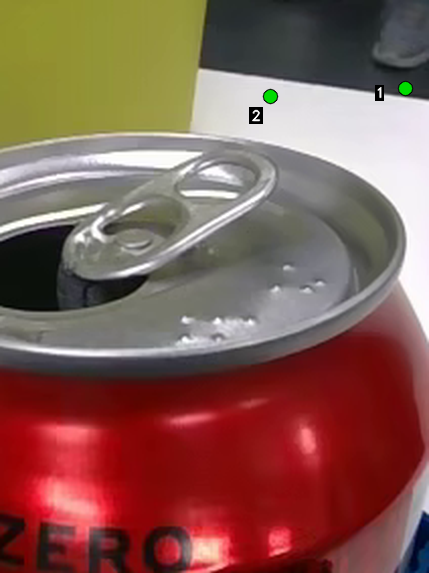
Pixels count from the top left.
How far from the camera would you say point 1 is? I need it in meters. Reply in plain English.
About 1.501 m.
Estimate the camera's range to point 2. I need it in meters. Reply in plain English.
It's roughly 0.393 m from the lens.
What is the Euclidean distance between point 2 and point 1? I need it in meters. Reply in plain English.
Around 1.188 m.
